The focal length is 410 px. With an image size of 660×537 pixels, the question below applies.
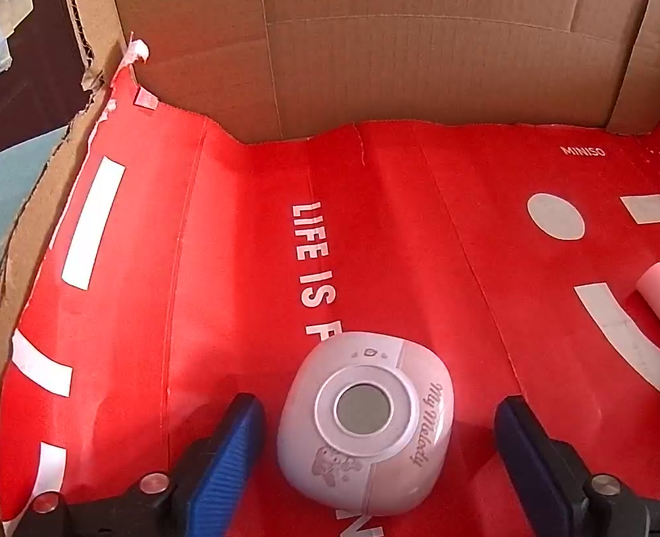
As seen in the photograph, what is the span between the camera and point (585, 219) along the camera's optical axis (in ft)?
0.571

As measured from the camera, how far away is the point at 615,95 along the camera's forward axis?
20.0 cm

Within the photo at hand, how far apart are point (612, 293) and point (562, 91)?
13.5 cm

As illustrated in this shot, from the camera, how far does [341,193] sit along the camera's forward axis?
18.4cm

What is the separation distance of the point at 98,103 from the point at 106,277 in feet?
0.236

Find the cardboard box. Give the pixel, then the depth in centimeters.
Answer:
[381, 8], 16.4 centimeters

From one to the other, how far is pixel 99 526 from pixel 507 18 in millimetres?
254

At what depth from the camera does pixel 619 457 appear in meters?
0.101

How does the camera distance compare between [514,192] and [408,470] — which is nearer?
[408,470]

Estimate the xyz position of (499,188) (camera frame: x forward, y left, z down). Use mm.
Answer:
(185, -82, -41)

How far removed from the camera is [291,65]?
0.601 feet

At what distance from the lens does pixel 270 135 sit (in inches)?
8.35

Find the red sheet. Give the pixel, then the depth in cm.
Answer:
[414, 219], 16.8 cm

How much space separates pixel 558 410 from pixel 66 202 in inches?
7.00

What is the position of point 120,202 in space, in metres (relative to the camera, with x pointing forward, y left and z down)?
(0.141, 0.081, -0.026)

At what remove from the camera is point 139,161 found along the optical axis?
15.6 cm

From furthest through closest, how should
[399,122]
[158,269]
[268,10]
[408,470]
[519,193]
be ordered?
[399,122], [519,193], [268,10], [158,269], [408,470]

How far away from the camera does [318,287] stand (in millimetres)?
154

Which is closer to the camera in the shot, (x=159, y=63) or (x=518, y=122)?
(x=159, y=63)
